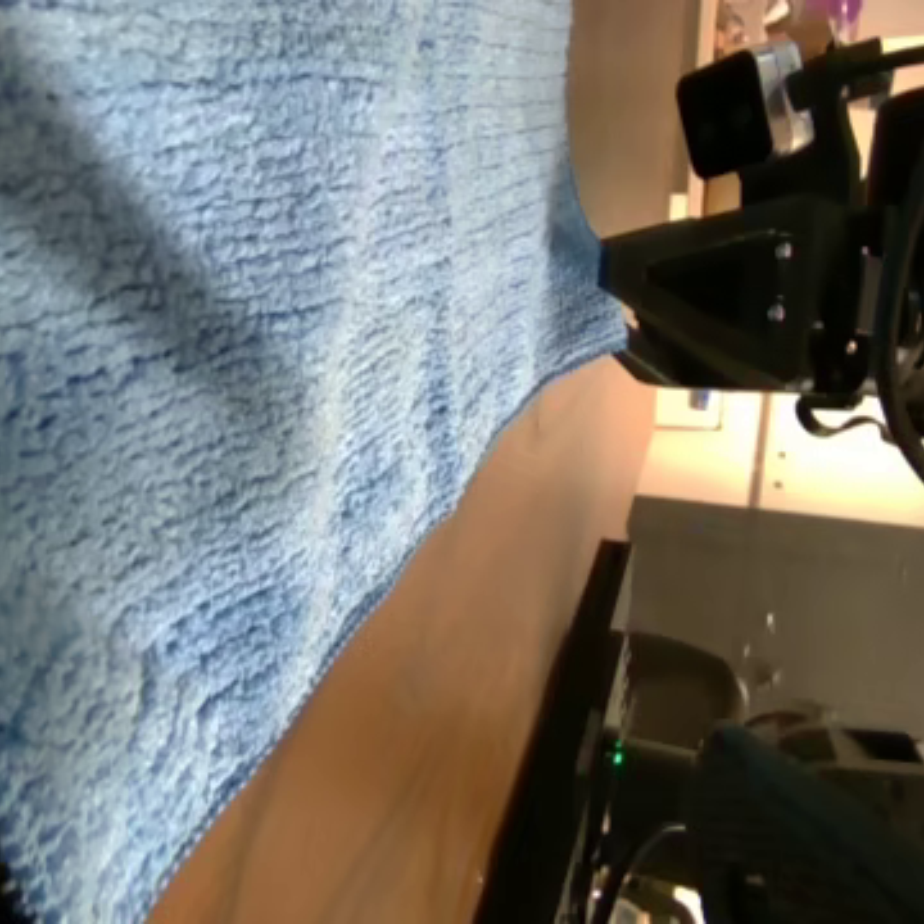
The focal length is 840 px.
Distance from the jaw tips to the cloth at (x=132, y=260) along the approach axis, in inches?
0.9
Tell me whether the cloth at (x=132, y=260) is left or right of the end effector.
left
